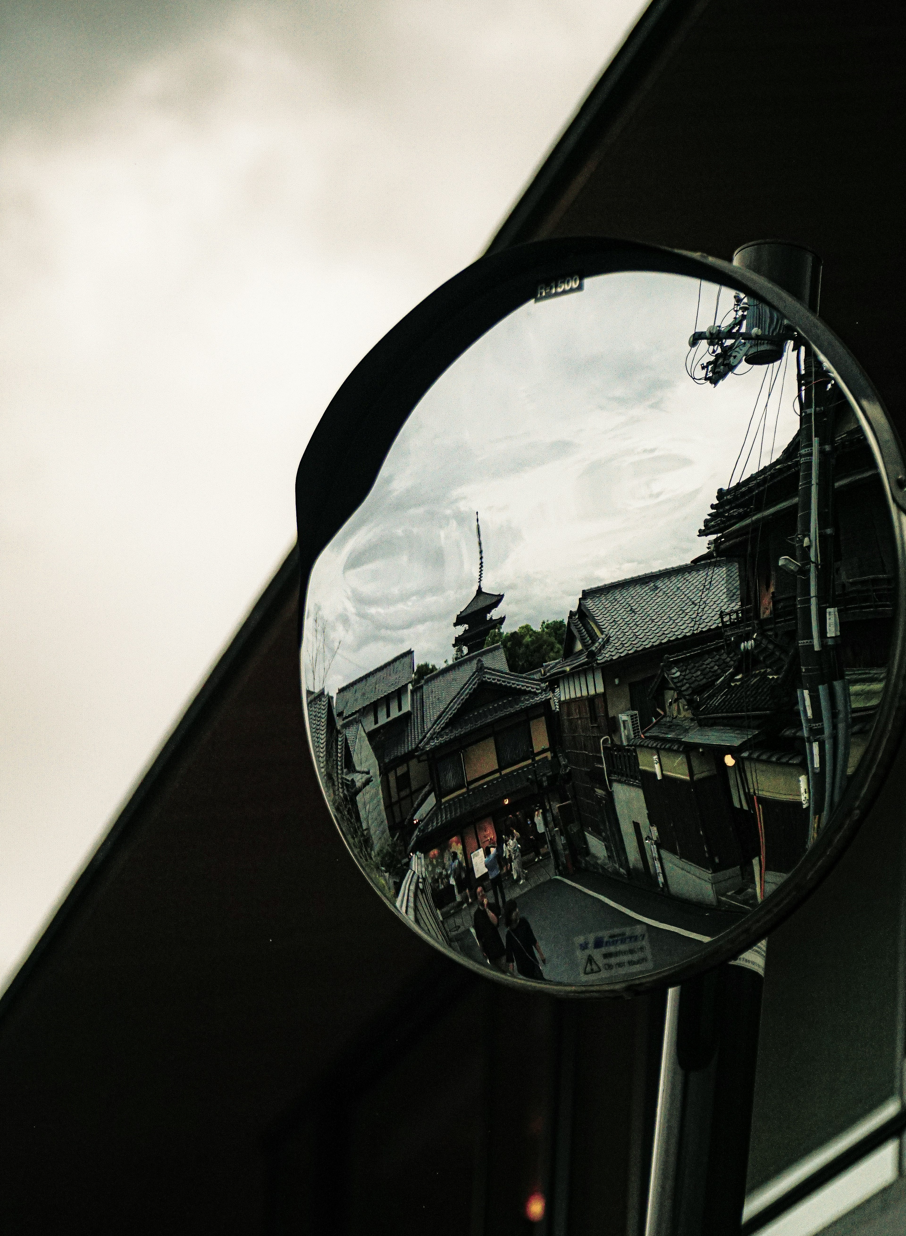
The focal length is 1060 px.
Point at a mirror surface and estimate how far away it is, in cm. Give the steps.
Location: (603, 633)
Edge pixels: (490, 969), (717, 287)
Size in the image = sqrt((717 - 490)**2 + (969 - 287)**2) = 719 px
True size ~ 78.0 cm
Distance = focal length * true size / size in the image = 1060 * 78.0 / 719 = 115.0 cm
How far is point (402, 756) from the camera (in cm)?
127.1
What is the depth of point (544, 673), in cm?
117.2
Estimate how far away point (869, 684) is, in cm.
104.0
